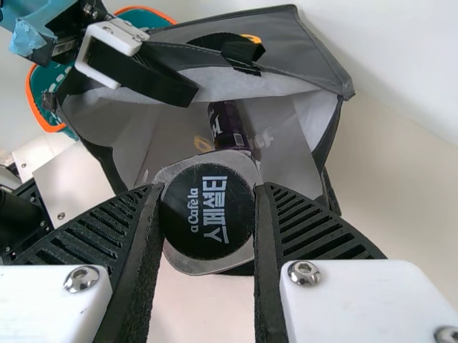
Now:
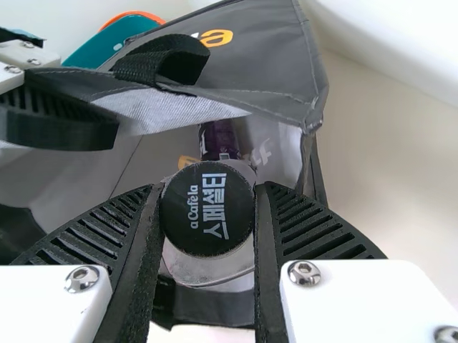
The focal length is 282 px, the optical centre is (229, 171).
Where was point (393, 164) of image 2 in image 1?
[362, 155]
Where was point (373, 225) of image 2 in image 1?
[347, 198]
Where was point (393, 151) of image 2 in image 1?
[362, 145]
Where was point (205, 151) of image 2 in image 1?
[220, 131]
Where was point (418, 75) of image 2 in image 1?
[383, 91]
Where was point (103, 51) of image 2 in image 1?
hidden
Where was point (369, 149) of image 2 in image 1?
[345, 143]
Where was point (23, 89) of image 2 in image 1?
[140, 54]
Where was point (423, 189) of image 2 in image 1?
[382, 174]
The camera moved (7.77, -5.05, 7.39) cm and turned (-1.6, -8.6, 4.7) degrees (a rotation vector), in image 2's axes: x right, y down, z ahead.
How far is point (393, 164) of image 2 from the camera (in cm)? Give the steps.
Match in image 1: (362, 155)
Lens distortion: small
With the camera's turn undone = (362, 155) rotated by (1.6, 8.6, -4.7) degrees = (416, 132)
Shift in y = 132 − 164 = -32 px
Pixels from centre = 132 − 171 = -39 px
Depth = (focal length × move down − pixels from centre × move ahead) / shift = (282 × (-5.05) − (-39) × 7.39) / (-32) = (-1424.1 − (-288.21)) / (-32) = -1135.89 / (-32) = 35.5 cm
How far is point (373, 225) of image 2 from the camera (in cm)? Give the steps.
Match in image 1: (347, 198)
Lens distortion: small
With the camera's turn undone = (347, 198) rotated by (1.6, 8.6, -4.7) degrees = (402, 180)
Shift in y = 180 − 225 = -45 px
Pixels from centre = 180 − 171 = 9 px
Depth = (focal length × move down − pixels from centre × move ahead) / shift = (282 × (-5.05) − 9 × 7.39) / (-45) = (-1424.1 − 66.51) / (-45) = -1490.61 / (-45) = 33.1 cm
